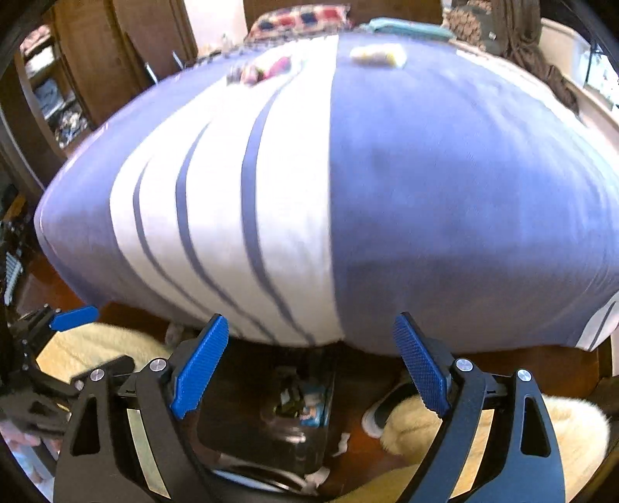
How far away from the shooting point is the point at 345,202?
12.5cm

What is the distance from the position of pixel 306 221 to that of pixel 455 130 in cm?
11.6

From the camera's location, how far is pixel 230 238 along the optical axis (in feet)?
0.48

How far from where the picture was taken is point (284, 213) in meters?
0.13

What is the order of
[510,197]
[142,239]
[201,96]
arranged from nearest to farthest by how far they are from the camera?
[510,197], [142,239], [201,96]

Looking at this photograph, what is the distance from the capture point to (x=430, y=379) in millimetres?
67

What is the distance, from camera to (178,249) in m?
0.16

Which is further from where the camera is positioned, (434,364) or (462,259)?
(462,259)

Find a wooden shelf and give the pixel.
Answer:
(58, 96)

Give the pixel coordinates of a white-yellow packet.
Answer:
[377,54]

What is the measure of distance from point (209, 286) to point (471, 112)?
0.844 feet

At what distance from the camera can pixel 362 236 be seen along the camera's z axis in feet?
0.42

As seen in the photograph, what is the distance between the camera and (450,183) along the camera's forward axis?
11.2 cm

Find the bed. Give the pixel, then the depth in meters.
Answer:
[445,185], 0.113 meters

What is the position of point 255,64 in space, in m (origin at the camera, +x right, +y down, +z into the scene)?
(-0.072, -0.257, 0.240)

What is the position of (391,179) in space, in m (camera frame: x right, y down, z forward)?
(0.044, -0.041, 0.119)

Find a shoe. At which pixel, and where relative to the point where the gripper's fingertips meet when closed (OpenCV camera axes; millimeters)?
(381, 409), offset (152, 291, 282)

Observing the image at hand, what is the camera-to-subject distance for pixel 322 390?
458 millimetres

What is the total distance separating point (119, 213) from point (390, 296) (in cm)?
23.3

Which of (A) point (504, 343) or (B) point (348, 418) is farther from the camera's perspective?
(B) point (348, 418)

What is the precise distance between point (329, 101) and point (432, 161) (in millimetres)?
90
